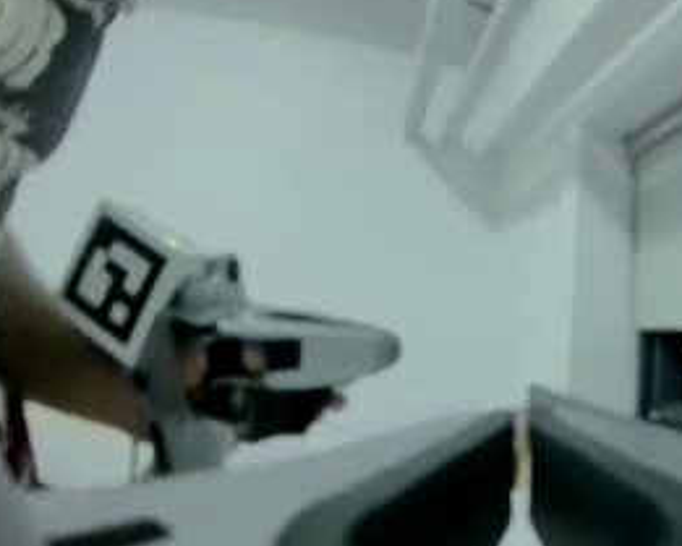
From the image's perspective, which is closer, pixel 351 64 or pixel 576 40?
pixel 576 40

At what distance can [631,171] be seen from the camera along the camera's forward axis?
0.947 m

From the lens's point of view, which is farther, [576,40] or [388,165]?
[388,165]

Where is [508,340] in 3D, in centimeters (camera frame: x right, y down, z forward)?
(60.3, 27.1, 138.9)

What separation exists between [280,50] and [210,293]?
1993mm

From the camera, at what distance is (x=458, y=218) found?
1.757 m

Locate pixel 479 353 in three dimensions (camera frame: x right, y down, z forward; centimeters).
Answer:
(57.9, 36.8, 165.7)

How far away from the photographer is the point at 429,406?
1.640 m

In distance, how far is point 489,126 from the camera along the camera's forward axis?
165.3cm

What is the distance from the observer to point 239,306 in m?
0.285

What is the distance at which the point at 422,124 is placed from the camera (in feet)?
5.602

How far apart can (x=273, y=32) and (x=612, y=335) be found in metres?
2.076

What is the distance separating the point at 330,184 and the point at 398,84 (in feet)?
2.067

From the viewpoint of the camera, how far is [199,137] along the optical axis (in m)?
1.845

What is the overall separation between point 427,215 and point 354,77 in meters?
0.797

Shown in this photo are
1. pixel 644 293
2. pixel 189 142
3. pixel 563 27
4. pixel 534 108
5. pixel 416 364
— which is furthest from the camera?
pixel 189 142

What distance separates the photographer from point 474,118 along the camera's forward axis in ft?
5.883

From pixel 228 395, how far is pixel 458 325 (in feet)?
5.035

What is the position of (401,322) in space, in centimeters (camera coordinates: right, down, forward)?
(24.5, 21.3, 169.8)

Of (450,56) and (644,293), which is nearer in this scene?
(644,293)

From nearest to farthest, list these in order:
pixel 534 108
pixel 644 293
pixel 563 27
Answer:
pixel 644 293 → pixel 563 27 → pixel 534 108

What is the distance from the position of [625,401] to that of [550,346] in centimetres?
27.6

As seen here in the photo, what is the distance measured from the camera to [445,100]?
1.890 m
